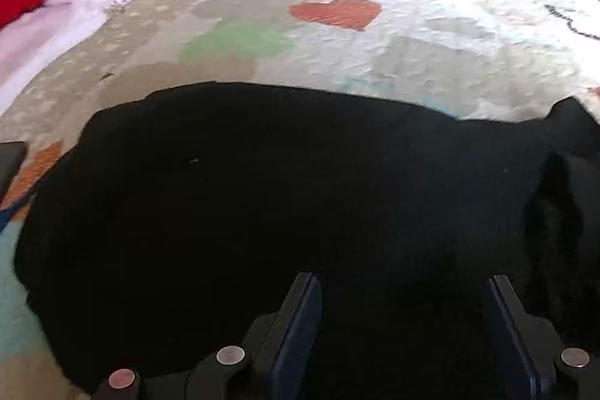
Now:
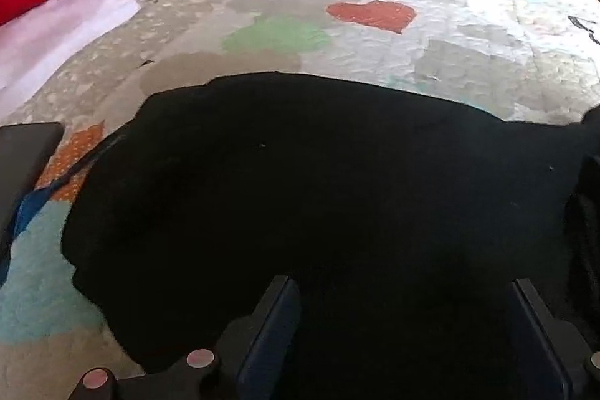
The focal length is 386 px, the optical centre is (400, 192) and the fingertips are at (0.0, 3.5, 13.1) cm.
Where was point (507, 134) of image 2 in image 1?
[466, 133]
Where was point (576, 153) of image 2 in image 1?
[541, 151]
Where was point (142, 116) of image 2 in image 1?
[91, 132]
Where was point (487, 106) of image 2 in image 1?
[446, 104]
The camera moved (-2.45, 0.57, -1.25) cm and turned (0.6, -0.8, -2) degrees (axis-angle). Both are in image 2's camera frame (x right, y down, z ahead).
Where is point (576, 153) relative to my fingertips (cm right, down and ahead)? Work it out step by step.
In image 1: (541, 151)
Lens distortion: too large to triangulate
Depth ~ 19.3 cm
Right of the camera ~ 9.6 cm
Down from the camera ~ -2.1 cm
From the fingertips = (right, down, depth) - fingertips = (9.6, -2.1, 19.3) - (0.0, 3.5, 13.1) = (9.6, -5.6, 6.2) cm
If I closed now, would that point be between the fingertips? no
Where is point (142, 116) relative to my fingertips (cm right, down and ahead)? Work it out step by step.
In image 1: (91, 132)
Lens distortion: too large to triangulate
Depth ~ 15.8 cm
Right of the camera ~ -12.8 cm
Down from the camera ~ -3.8 cm
From the fingertips = (right, down, depth) - fingertips = (-12.8, -3.8, 15.8) - (0.0, 3.5, 13.1) = (-12.8, -7.3, 2.7) cm
If I closed now, would that point be between the fingertips? no
